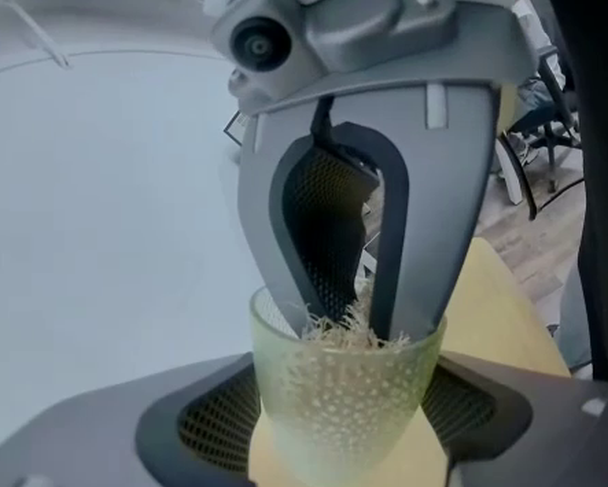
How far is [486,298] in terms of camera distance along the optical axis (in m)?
0.192

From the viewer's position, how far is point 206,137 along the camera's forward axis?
36.32 inches

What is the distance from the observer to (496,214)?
0.957 m

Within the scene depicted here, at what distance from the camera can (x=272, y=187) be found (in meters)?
0.101

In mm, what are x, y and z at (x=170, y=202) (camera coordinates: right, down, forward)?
(-429, -132, 617)

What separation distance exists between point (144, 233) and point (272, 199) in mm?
586

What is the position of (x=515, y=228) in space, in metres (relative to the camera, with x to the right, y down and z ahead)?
(1.223, -0.104, 0.833)

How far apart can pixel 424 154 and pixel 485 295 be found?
25.2cm

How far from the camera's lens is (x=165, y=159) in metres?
0.679

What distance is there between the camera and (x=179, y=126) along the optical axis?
0.813m

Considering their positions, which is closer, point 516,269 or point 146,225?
point 146,225

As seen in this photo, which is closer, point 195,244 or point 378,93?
point 378,93

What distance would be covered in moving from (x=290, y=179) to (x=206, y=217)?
2.243ft

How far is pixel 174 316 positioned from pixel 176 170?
51.9cm

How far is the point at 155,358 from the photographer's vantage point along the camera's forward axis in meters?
0.375

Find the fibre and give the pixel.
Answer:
[341,332]

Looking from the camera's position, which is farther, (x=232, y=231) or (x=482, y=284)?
(x=232, y=231)

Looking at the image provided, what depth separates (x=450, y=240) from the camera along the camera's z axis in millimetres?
56
